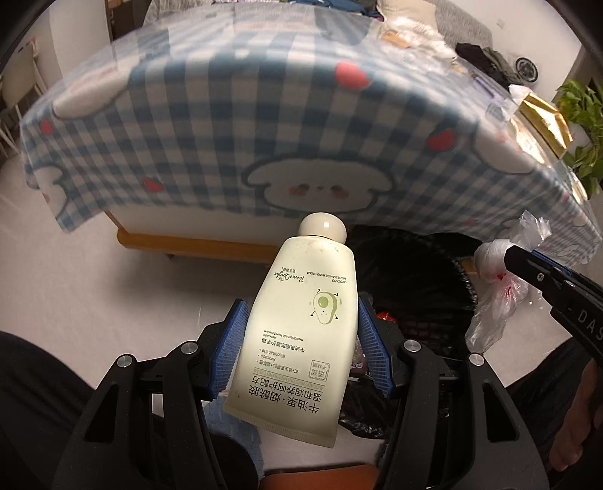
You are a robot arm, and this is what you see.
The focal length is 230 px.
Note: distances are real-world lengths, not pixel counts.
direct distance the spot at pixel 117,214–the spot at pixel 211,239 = 17.2 cm.
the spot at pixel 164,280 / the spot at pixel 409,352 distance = 55.3 cm.
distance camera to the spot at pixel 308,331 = 10.2 cm.
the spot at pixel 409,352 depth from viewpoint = 7.0 cm.
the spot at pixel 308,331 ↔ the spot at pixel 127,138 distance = 18.8 cm.
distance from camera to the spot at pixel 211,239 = 35.9 cm.
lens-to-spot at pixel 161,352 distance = 41.4 cm.
